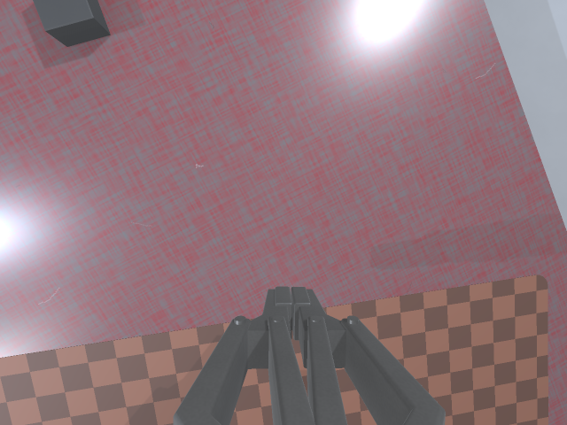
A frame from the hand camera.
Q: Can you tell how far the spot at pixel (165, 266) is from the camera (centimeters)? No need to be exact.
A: 20 cm
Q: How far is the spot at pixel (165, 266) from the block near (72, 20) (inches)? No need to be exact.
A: 6 in
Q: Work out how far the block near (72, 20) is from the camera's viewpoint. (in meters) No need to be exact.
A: 0.16 m
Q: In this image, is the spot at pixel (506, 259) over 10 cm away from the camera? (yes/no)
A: yes
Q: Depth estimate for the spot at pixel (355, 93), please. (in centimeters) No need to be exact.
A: 20 cm
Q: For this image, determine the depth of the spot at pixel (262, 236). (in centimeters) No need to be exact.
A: 20 cm
